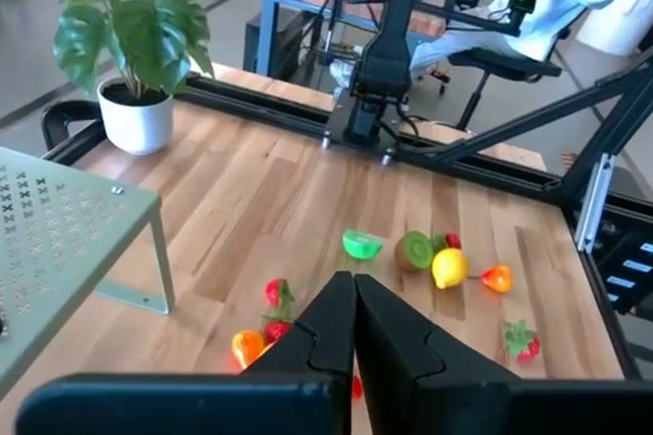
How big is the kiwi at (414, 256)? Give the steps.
Real size ≈ 4.9 cm
Edges: (414, 231), (414, 271)
Size in the image = 271 - 231 = 40 px
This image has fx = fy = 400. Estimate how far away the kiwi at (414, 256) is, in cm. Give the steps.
Depth = focal length × real size / size in the image = 400 × 4.9 / 40 = 49.0 cm
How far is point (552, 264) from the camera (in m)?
0.563
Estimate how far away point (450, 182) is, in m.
0.676
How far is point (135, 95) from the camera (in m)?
0.542
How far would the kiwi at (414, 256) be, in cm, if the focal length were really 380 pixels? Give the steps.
Depth = focal length × real size / size in the image = 380 × 4.9 / 40 = 46.6 cm
